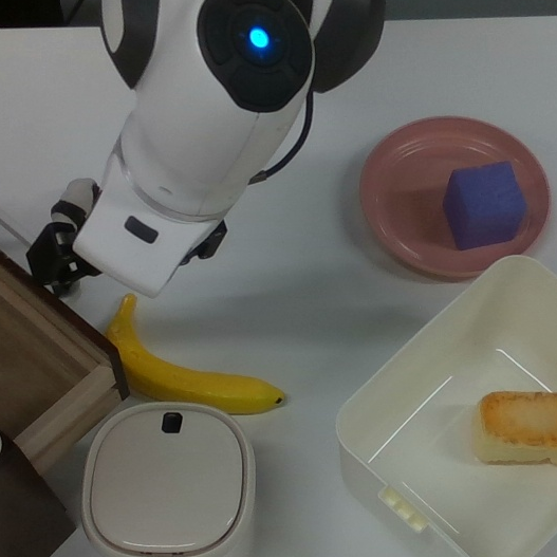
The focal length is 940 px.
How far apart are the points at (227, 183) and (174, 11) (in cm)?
10.1
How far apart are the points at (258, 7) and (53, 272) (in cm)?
28.9
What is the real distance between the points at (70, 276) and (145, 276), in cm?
15.3
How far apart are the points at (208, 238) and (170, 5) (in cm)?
24.7
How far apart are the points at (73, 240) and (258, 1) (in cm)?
25.8
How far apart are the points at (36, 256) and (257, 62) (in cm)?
29.5
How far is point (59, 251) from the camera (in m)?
0.688
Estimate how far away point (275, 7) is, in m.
0.514
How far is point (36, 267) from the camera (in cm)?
72.6
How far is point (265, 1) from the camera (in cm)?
51.2
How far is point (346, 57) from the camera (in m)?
0.612
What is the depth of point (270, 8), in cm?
51.2
